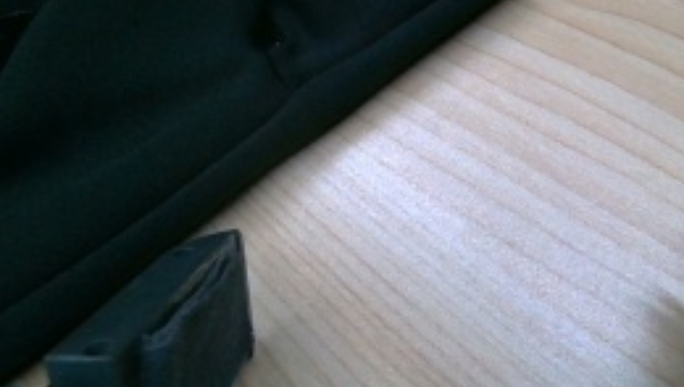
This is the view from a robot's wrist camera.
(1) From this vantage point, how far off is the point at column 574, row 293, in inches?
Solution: It's 4.0 inches away.
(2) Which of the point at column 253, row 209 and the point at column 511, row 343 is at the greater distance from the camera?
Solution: The point at column 253, row 209 is more distant.
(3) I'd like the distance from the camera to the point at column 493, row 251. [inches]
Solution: Depth: 4.2 inches.
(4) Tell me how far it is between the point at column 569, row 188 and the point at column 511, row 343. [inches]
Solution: I'd say 1.4 inches.
